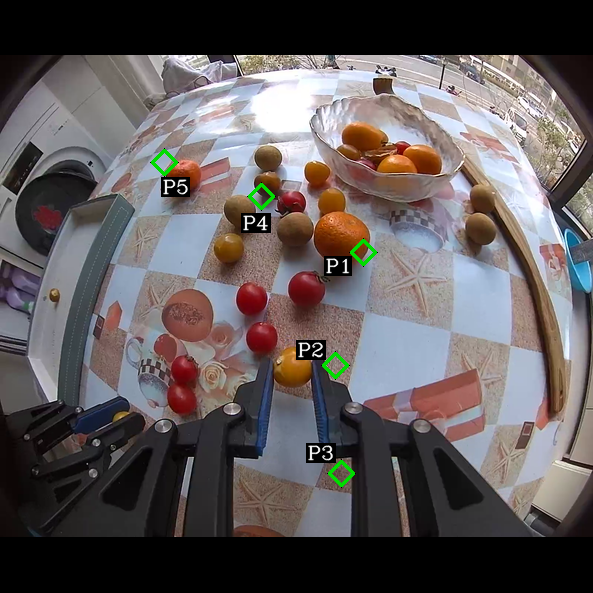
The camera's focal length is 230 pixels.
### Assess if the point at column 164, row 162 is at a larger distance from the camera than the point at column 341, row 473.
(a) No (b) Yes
(b)

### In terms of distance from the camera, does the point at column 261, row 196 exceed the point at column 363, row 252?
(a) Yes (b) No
(a)

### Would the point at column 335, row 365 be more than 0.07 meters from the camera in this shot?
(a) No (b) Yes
(b)

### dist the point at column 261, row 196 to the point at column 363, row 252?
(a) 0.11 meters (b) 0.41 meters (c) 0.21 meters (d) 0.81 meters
(a)

